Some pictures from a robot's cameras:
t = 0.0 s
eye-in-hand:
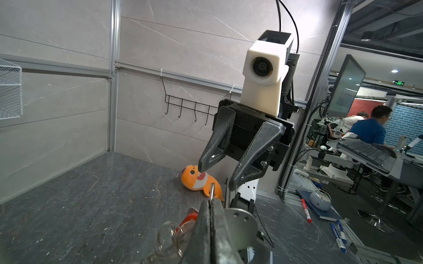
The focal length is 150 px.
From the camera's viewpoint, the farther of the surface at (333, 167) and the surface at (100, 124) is the surface at (333, 167).
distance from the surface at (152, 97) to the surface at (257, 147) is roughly 79 centimeters
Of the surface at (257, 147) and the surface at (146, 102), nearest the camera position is the surface at (257, 147).
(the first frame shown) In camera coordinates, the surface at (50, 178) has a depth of 60 centimeters.
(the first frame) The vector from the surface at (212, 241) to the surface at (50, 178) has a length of 85 centimeters.
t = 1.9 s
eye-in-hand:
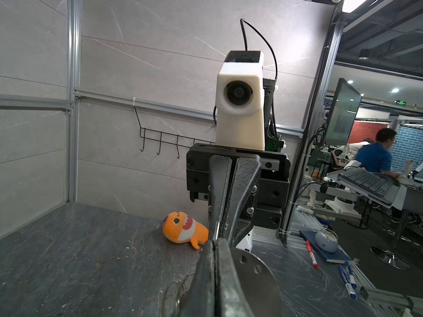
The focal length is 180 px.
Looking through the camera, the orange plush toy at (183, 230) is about 68 centimeters away.
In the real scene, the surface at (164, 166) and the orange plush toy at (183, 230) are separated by 29 centimeters, point to point.
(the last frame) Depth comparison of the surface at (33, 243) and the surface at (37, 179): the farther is the surface at (37, 179).
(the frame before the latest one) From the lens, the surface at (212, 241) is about 7 centimeters away.
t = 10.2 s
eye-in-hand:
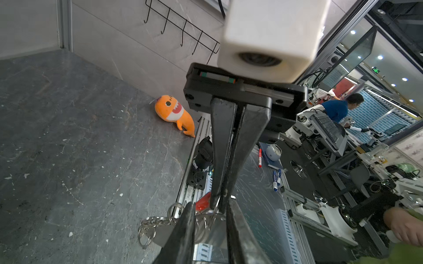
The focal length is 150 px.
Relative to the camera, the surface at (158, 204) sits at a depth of 44 centimeters.
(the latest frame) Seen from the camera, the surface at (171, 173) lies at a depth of 53 centimeters.
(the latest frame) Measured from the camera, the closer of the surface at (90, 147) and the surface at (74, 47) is the surface at (90, 147).
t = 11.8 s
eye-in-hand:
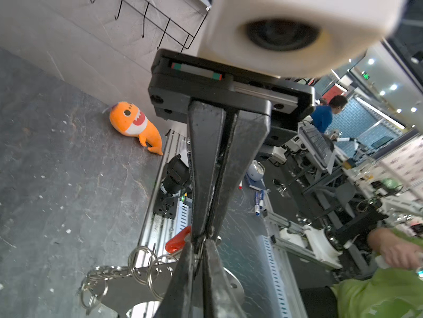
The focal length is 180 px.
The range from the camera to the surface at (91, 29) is 58 centimeters.
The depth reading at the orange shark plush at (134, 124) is 60 centimeters.
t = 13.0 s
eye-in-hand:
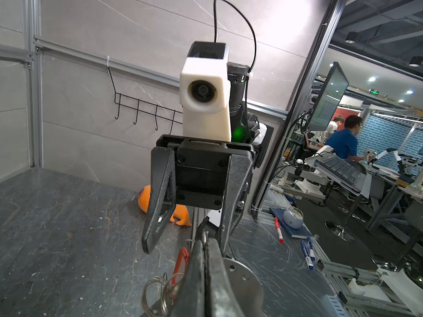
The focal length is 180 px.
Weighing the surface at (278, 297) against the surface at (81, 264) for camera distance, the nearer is the surface at (81, 264).
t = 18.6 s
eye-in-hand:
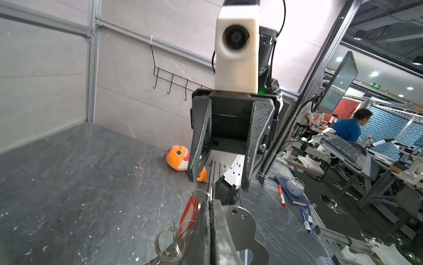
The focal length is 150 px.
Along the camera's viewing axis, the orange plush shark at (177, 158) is 66 centimeters out.
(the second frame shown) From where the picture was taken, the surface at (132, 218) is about 81 centimeters away.
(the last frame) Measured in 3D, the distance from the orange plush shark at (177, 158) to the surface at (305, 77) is 68 centimeters.
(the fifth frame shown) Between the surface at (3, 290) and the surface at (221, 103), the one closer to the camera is the surface at (221, 103).
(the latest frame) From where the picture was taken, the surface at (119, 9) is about 67 centimeters away.
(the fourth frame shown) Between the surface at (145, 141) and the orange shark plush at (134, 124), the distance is 8 centimeters.
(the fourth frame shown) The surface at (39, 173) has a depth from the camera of 40 centimeters.
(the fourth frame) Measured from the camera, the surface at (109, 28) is 58 centimeters away.
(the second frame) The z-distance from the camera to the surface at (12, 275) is 50 centimeters.
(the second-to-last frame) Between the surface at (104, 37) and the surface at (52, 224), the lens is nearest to the surface at (52, 224).
